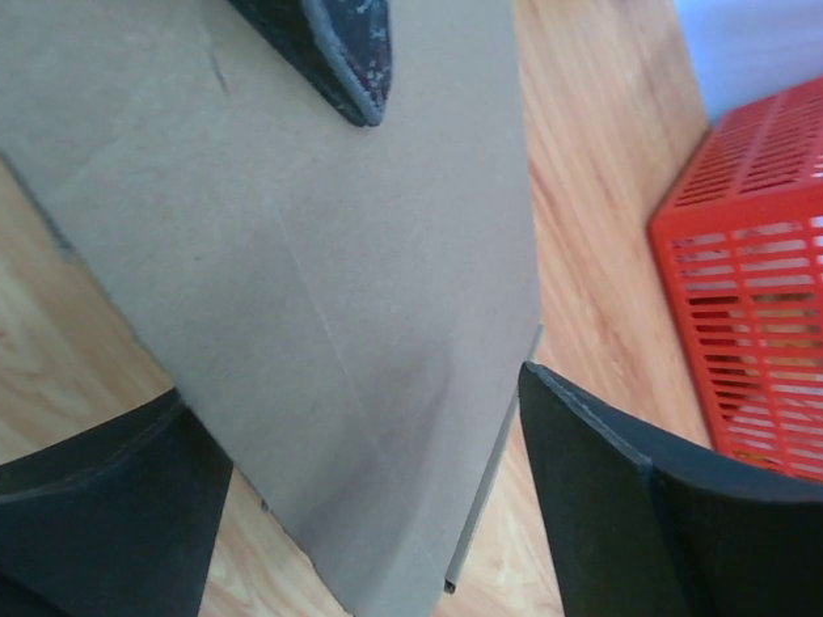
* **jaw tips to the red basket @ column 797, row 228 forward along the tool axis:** 22 centimeters
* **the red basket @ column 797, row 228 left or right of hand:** Right
